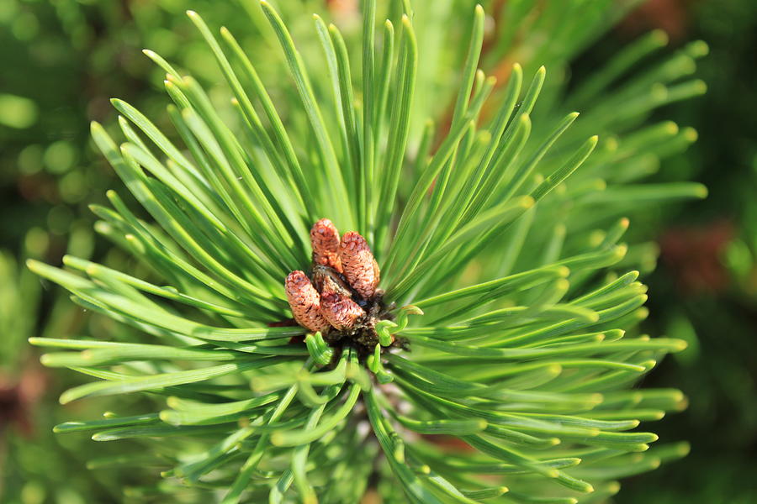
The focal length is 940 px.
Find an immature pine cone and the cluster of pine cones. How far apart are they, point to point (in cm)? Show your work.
Immature pine cone: at (358, 264), depth ≈ 14.0 cm
Cluster of pine cones: at (334, 280), depth ≈ 14.2 cm
Offset in the image plane ≈ 0.5 cm
Depth offset = 14.2 - 14.0 = 0.2 cm
Distance = sqrt(offset in the image plane^2 + depth offset^2) = sqrt(0.5^2 + 0.2^2) = 0.5 cm
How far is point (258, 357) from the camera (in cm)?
14.1
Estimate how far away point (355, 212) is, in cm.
14.9
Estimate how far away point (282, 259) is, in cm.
14.6
